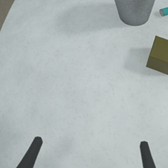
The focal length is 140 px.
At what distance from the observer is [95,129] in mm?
191

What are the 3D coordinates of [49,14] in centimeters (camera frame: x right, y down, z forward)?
(-7.8, -15.0, 28.3)

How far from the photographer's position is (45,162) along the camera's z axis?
199 mm

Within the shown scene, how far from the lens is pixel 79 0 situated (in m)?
0.27

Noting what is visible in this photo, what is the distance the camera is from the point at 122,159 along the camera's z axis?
0.17 m

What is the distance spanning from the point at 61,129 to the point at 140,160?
0.12 m

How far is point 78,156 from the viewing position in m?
0.19

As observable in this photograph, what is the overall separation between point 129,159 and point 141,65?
0.441 feet

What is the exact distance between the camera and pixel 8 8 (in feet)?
4.96

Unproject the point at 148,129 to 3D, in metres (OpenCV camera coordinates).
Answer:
(0.085, 0.060, 0.170)

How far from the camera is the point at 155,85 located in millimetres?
182

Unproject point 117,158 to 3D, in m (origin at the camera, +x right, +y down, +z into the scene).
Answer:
(0.043, 0.100, 0.171)

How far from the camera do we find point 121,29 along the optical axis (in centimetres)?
22.3

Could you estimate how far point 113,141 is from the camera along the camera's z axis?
7.04 inches
